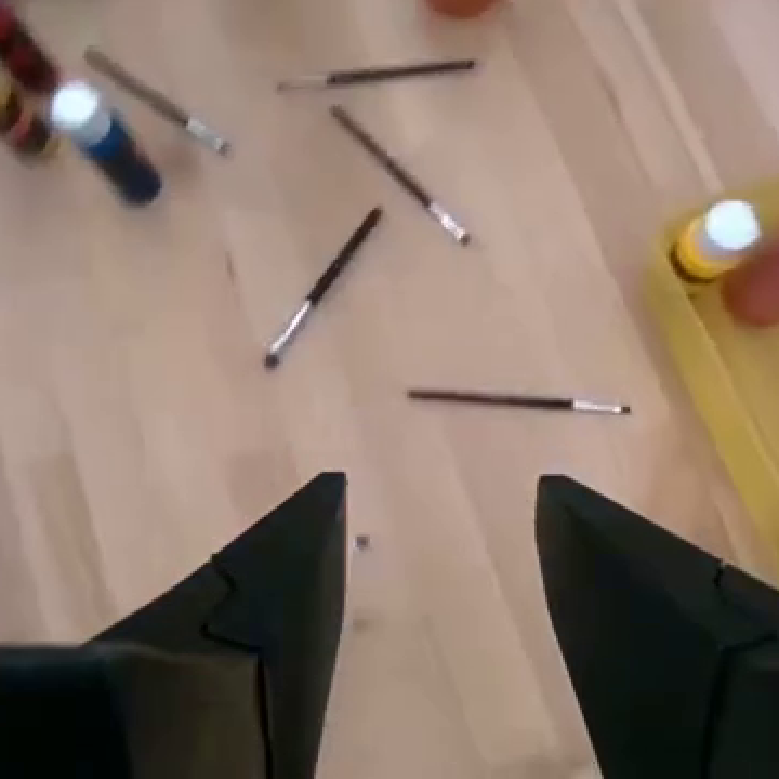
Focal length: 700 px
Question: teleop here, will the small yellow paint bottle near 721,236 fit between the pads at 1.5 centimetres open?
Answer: no

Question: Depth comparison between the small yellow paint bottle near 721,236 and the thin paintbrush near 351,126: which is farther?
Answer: the thin paintbrush

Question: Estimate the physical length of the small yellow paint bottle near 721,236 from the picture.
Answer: 5.2 centimetres

